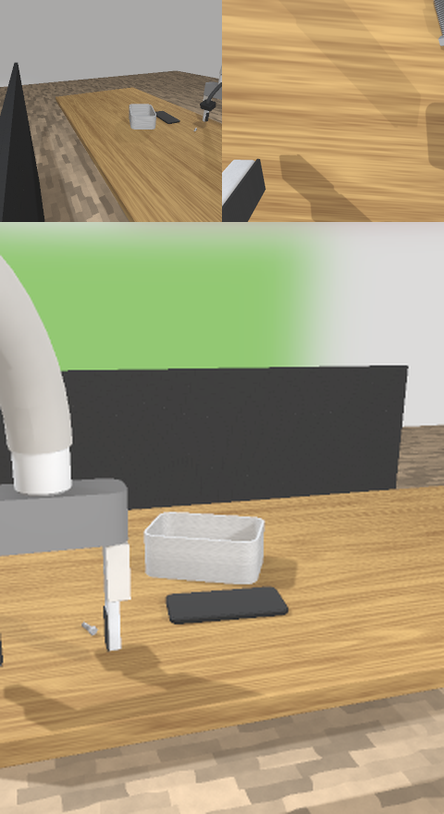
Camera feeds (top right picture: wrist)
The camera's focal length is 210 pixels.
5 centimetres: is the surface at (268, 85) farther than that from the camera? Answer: Yep
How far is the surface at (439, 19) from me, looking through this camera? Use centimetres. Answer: About 9.7 centimetres
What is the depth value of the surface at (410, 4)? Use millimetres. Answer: About 101 millimetres
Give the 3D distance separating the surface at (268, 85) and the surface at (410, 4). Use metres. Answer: About 0.090 metres
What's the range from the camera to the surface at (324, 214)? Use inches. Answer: About 6.5 inches
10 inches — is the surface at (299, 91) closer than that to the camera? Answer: Yep
